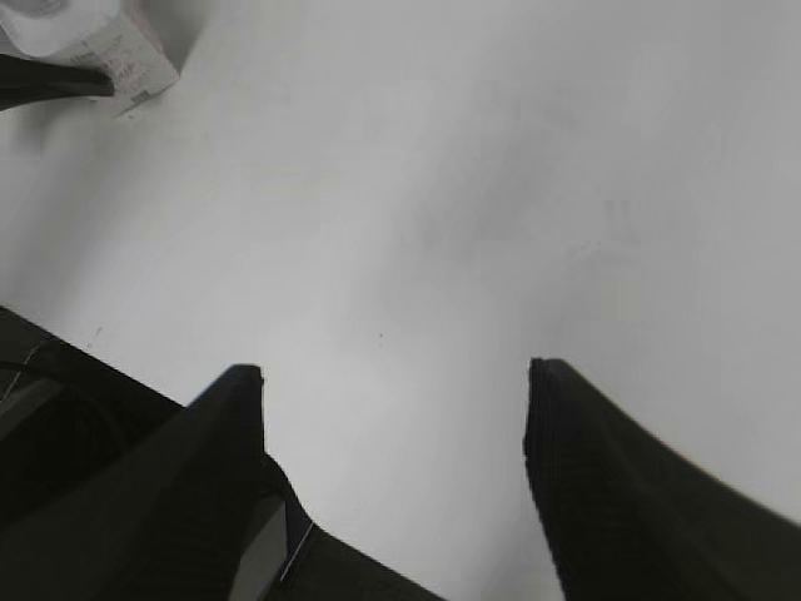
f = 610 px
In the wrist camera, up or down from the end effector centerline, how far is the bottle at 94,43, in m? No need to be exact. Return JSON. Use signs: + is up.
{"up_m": 0.05}
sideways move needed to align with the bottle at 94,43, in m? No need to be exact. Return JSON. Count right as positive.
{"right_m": -0.15}
